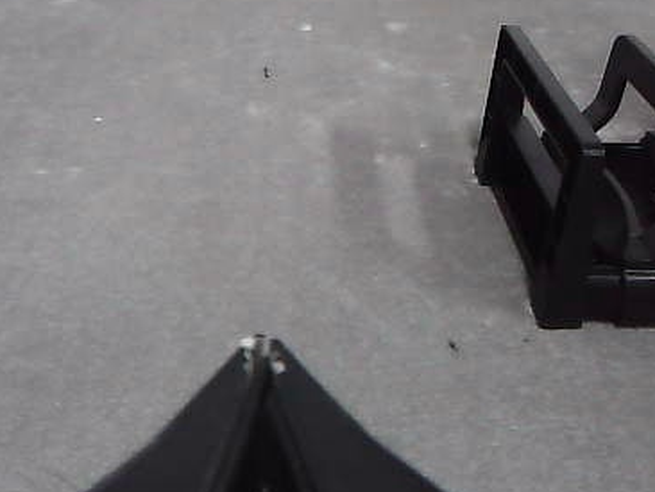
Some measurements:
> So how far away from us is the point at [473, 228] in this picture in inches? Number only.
14.8
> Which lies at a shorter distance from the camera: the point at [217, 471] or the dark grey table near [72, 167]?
point at [217, 471]
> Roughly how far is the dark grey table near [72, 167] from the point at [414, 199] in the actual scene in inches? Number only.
6.7
